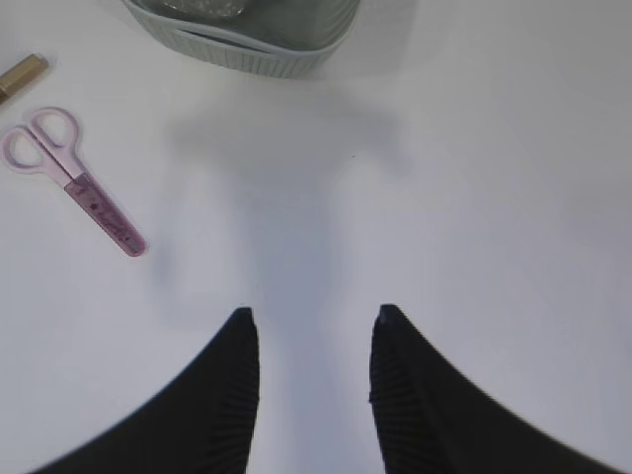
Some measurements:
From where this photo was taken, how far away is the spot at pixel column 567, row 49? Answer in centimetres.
roughly 41.6 cm

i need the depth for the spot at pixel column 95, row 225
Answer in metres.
roughly 0.351 m

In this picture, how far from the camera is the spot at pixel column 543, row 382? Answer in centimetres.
roughly 40.0 cm

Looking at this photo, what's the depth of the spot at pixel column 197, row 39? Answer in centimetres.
roughly 29.4 cm

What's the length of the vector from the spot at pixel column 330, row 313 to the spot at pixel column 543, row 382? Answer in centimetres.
roughly 18.7 cm

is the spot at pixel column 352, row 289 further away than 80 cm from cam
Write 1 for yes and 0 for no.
0

